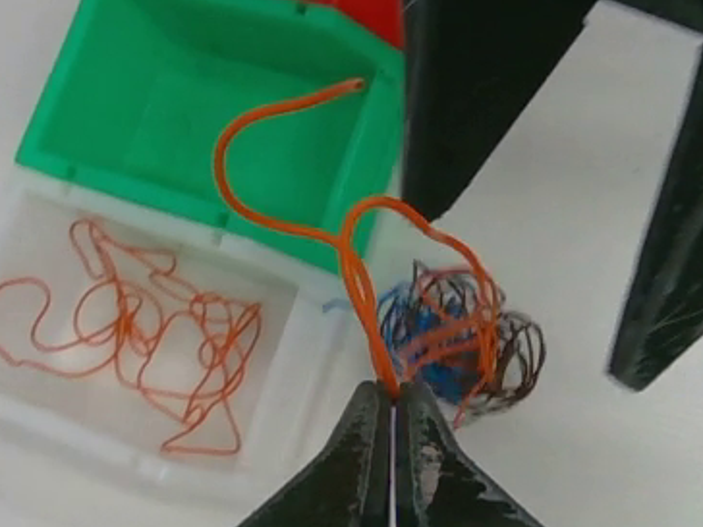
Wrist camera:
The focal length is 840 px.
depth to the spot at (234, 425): 45.7 centimetres
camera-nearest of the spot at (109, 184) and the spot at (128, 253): the spot at (109, 184)
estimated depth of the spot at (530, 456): 42.0 centimetres
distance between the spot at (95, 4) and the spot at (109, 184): 10.2 centimetres
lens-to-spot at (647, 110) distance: 44.3 centimetres
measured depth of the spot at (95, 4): 45.3 centimetres
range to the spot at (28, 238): 45.2 centimetres
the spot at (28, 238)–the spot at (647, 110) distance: 33.8 centimetres
